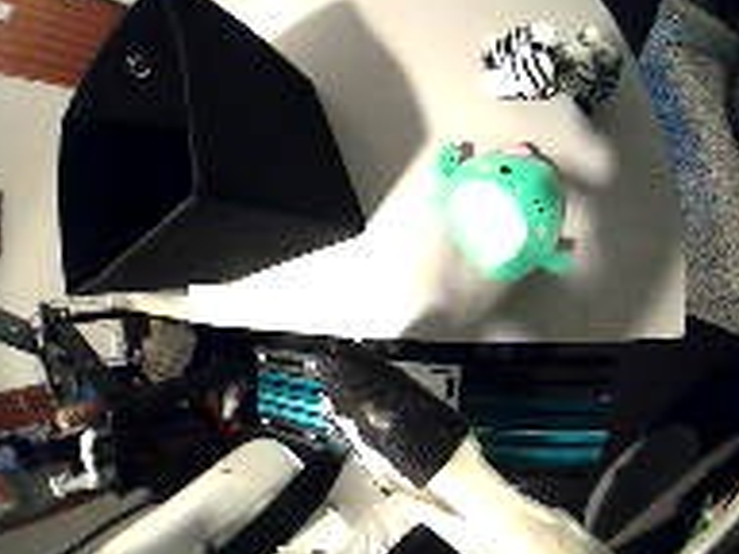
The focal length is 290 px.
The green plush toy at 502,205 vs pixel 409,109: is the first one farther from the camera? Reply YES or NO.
NO
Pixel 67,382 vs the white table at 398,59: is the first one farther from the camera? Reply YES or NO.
YES
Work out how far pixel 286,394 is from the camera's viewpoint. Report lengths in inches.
20.0 in
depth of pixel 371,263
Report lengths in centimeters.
39.6 cm
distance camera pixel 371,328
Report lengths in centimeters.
40.0 cm
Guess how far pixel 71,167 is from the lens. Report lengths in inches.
9.0 in
